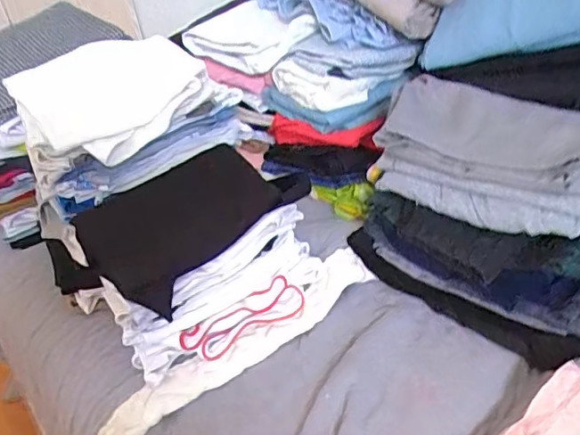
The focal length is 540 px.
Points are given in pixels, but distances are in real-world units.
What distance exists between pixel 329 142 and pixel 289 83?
12.3 centimetres

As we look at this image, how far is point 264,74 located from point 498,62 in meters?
0.361

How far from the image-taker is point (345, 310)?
589mm

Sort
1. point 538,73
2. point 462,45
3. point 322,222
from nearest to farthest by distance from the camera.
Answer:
point 538,73 → point 462,45 → point 322,222

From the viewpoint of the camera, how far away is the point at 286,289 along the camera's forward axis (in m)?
0.611

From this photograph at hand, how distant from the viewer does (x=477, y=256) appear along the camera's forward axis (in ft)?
1.617

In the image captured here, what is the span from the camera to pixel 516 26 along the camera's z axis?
579mm

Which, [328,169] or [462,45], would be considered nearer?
[462,45]

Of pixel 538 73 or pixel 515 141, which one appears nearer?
pixel 515 141

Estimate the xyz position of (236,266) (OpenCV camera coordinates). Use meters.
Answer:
(-0.058, 0.053, 0.583)

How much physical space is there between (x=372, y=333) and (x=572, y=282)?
0.197 metres

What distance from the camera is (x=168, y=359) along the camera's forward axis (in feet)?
1.789

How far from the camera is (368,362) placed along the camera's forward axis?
1.720ft

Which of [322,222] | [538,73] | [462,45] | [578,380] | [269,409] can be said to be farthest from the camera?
[322,222]

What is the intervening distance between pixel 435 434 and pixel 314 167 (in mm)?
405

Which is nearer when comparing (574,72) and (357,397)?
(357,397)

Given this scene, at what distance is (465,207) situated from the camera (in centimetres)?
52.1

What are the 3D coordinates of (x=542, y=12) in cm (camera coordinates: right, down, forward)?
(26.8, -21.8, 56.2)

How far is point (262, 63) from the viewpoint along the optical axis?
0.846 metres

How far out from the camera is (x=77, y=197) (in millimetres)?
667

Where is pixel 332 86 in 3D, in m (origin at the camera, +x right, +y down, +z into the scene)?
(0.058, -0.176, 0.724)

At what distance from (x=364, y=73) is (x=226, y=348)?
0.402 meters

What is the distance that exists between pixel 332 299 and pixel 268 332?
0.081 m
